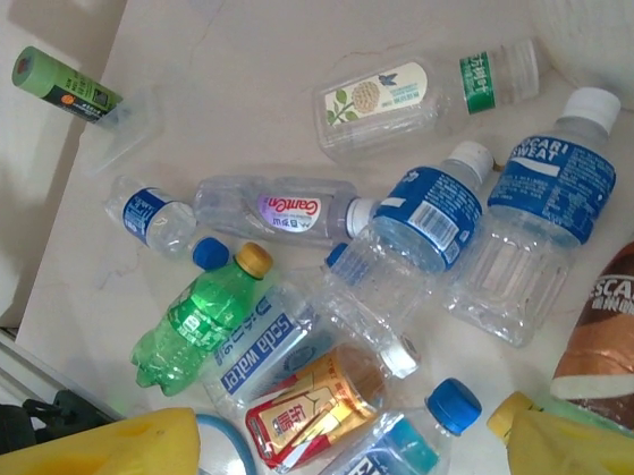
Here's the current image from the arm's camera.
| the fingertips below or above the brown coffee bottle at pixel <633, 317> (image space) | below |
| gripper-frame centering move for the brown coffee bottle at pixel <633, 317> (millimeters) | right: 142 and down: 49 |
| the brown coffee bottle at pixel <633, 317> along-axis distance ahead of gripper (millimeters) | 122 |
